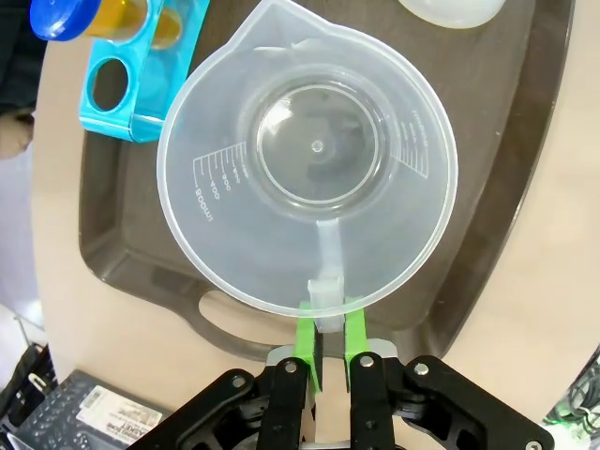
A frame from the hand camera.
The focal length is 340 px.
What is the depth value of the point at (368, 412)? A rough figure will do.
Approximately 0.08 metres.

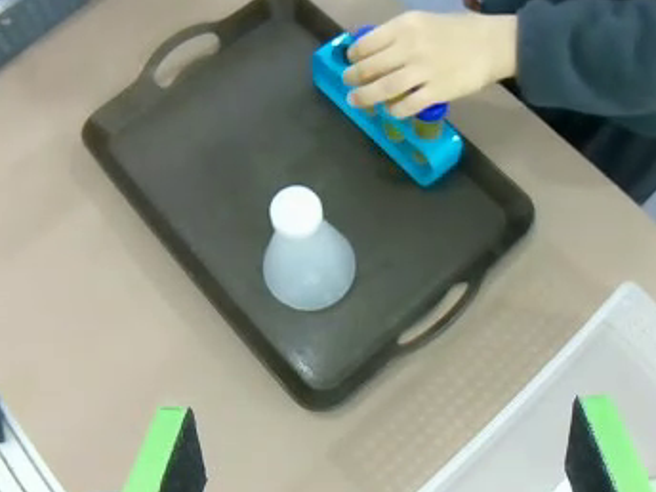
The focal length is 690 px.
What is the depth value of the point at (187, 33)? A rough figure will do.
Approximately 0.71 metres.

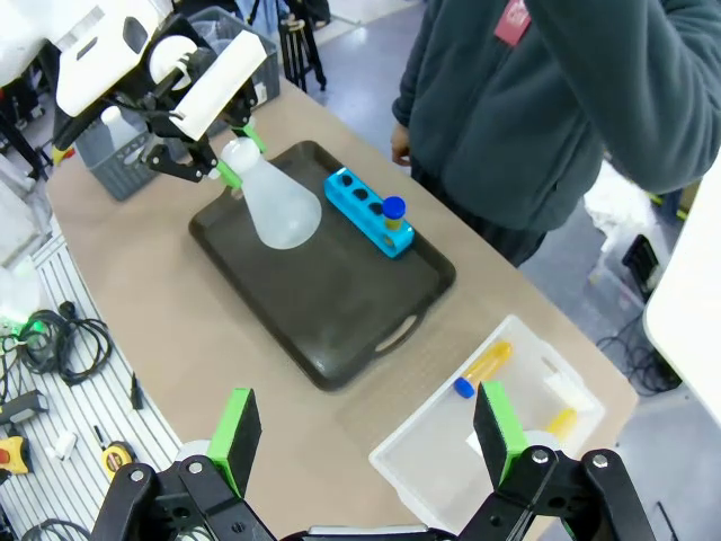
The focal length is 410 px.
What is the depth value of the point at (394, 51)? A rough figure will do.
Approximately 2.25 metres.

